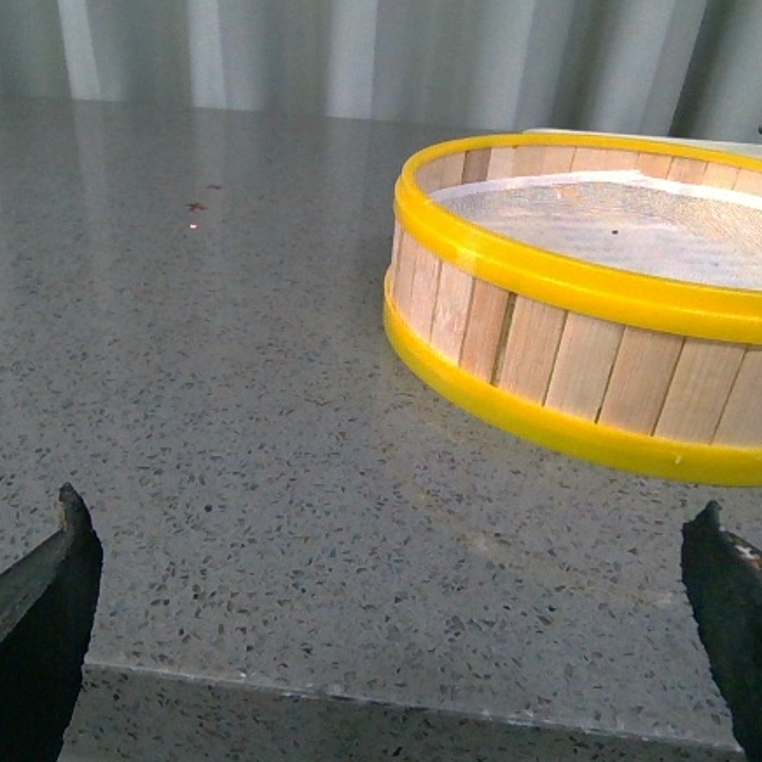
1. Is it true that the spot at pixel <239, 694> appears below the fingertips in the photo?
Yes.
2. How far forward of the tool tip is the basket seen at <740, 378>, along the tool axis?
~0.106 m.
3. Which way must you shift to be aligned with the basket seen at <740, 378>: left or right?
Right.
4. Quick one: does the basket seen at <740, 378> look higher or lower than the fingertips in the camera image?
Higher.
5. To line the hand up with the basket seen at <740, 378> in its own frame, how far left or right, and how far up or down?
0.117 m right, 0.030 m down.
